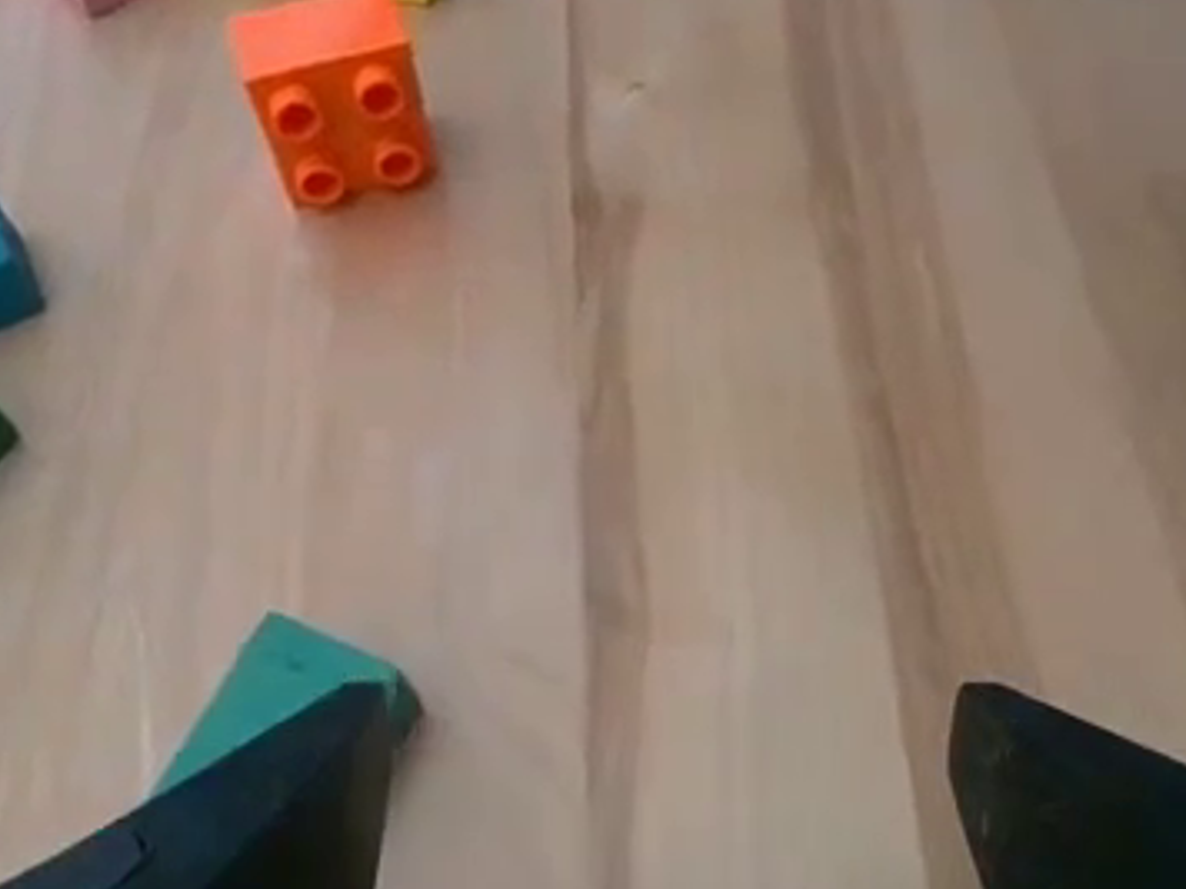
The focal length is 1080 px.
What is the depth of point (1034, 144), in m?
0.214
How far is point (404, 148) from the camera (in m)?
0.208
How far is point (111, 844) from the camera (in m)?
0.071
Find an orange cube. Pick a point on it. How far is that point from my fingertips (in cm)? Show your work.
Where the fingertips would meet: at (665, 748), depth ≈ 11.0 cm
Orange cube: at (324, 51), depth ≈ 19.5 cm
Forward = object depth - fingertip depth = 19.5 - 11.0 = 8.5 cm
Right of the fingertips ≈ -5.4 cm
Down from the fingertips ≈ -11.2 cm
Total distance = √(forward² + right² + down²) = √(8.5² + (-5.4)² + (-11.2)²) = 15.1 cm
